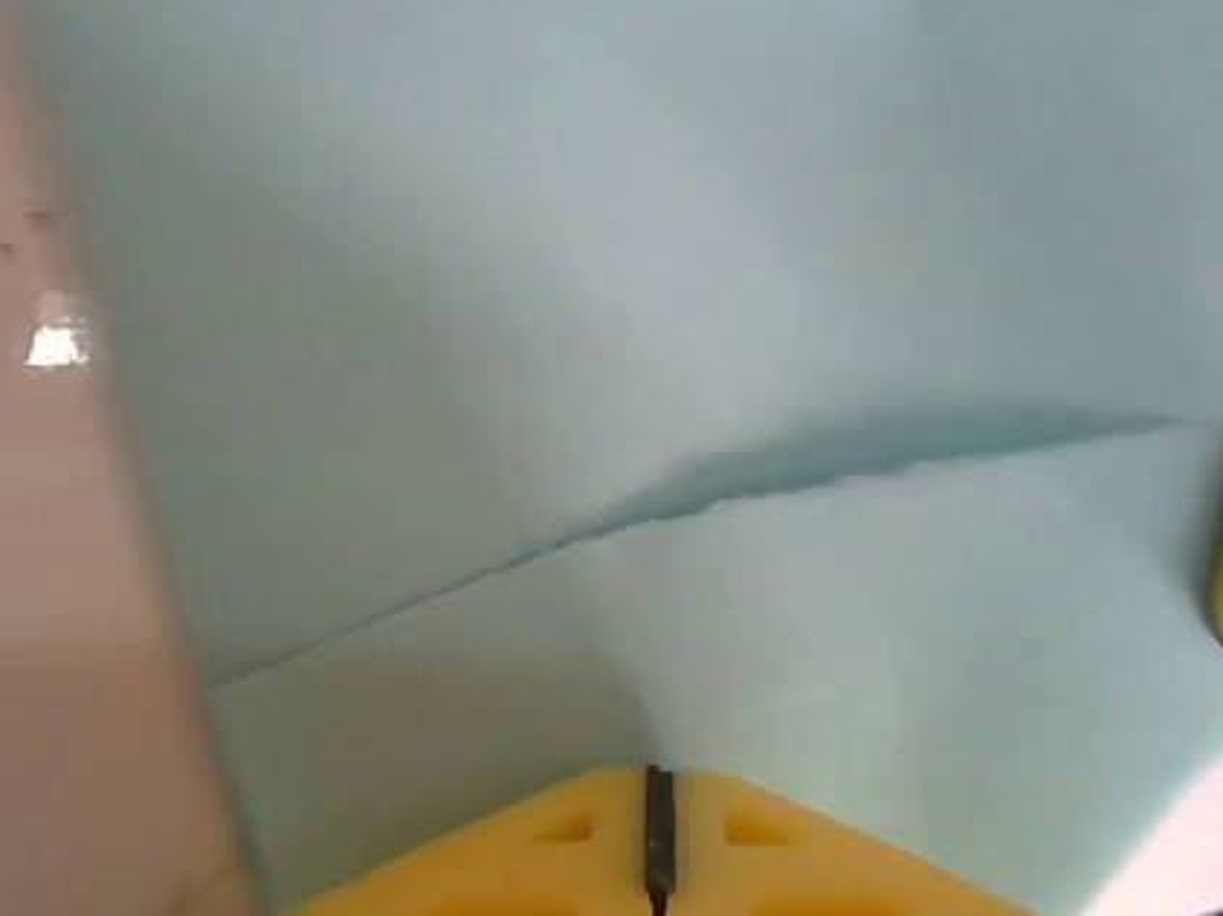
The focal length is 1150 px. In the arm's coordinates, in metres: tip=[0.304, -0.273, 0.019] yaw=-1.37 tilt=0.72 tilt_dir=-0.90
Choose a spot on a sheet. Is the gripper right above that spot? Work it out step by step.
Sheet: pixel (737, 146)
Going straight down, the gripper lands at: (587, 781)
Error right in the picture ≈ 0.016 m
Error up in the picture ≈ 0.056 m
Picture right, in the arm's axes = (cos(yaw), sin(yaw)) = (cos(-1.37), sin(-1.37)) = (0.199, -0.980)
Picture up, in the arm's axes = (-sin(yaw), cos(yaw)) = (0.980, 0.199)
Move = error right × picture right + error up × picture up = 0.016 × (0.199, -0.980) + 0.056 × (0.980, 0.199) = (0.058, -0.005) m
New position = tip + move = (0.304, -0.273) + (0.058, -0.005) = (0.362, -0.278) m
Length of the move = √(0.058² + (-0.005)²) = 0.058 m
Lined up (within 0.02 m)? 0.058 ≥ 0.02, so no
